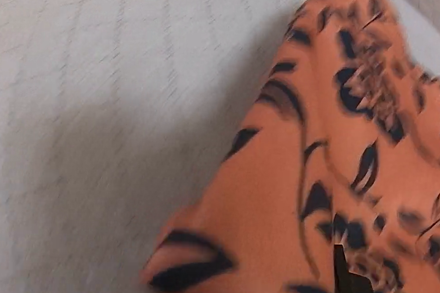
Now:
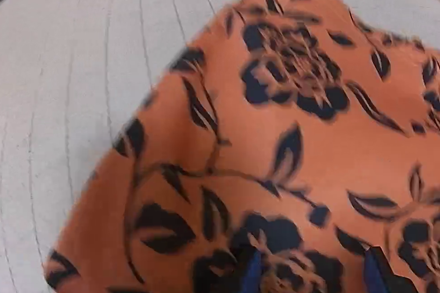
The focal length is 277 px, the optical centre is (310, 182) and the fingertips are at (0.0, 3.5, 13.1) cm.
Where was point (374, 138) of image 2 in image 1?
[417, 164]
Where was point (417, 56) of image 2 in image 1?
out of view
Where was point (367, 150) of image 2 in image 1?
[412, 173]
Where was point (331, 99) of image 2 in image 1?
[396, 124]
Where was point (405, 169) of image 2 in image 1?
[433, 194]
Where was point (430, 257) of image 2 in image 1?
out of view
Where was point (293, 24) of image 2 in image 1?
[370, 42]
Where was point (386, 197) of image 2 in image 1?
[419, 215]
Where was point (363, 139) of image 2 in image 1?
[411, 163]
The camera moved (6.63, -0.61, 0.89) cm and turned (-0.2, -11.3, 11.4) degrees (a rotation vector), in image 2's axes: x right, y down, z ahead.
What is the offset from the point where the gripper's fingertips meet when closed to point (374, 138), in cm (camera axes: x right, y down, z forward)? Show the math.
Match in image 1: (417, 164)
Lens distortion: small
Without the rotation = (417, 164) rotated by (0.2, 11.3, -11.4) degrees = (479, 132)
Parallax in x = 479 − 374 = 105 px
Pixels from centre = 479 − 310 = 169 px
Depth = (focal length × move right − pixels from centre × move ahead) ÷ parallax = (277 × 6.63 − 169 × 0.89) ÷ 105 = (1836.51 − 150.41) ÷ 105 = 1686.1 ÷ 105 = 16.1 cm
Right of the camera = (x − centre x) × depth ÷ focal length = (374 − 310) × 16.1 ÷ 277 = 3.7 cm
Down from the camera = (y − centre y) × depth ÷ focal length = (138 − 182) × 16.1 ÷ 277 = -2.6 cm
Offset = (right, down, depth) − fingertips = (3.7, -2.6, 16.1) − (0.0, 3.5, 13.1) = (3.7, -6.1, 3.0) cm
Between the fingers? no
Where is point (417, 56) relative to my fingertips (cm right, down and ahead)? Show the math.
Match in image 1: out of view, so can't triangulate
Depth ≈ 20.6 cm
Right of the camera ≈ 9.1 cm
Down from the camera ≈ -10.8 cm
Offset = (right, down, depth) − fingertips = (9.1, -10.8, 20.6) − (0.0, 3.5, 13.1) = (9.1, -14.3, 7.5) cm
Between the fingers? no
